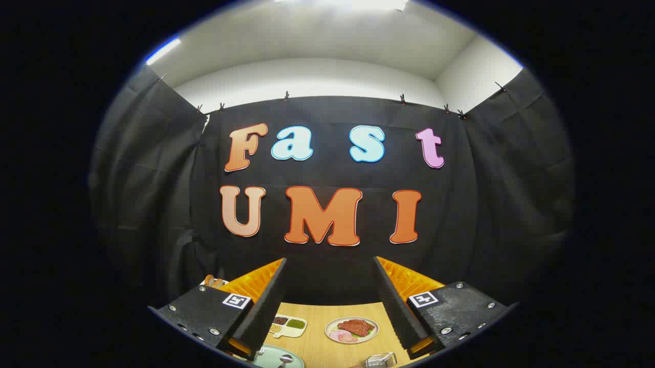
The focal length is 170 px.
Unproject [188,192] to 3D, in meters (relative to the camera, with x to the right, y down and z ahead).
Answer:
(-0.867, 0.016, 0.735)

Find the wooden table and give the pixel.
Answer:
(317, 343)

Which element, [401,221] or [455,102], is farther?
[455,102]

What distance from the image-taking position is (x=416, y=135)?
2.729 ft

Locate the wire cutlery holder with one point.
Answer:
[381,360]

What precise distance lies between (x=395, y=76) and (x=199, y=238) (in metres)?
2.289

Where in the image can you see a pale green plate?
(271, 358)

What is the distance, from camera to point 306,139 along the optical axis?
845mm

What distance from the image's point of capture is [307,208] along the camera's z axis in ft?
2.546

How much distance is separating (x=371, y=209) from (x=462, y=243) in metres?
0.637

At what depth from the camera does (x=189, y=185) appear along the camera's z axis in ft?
2.467

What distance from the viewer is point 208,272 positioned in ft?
2.341

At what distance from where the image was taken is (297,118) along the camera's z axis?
2.886 ft

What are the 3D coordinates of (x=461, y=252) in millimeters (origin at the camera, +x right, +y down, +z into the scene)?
(776, 424, 713)

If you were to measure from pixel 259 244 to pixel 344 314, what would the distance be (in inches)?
23.16

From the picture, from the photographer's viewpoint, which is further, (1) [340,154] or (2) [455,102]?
(2) [455,102]

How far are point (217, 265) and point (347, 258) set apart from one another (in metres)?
0.798

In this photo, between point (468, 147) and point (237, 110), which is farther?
point (237, 110)

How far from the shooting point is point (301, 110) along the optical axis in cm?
89.2

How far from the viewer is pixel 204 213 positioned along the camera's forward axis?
0.776 meters
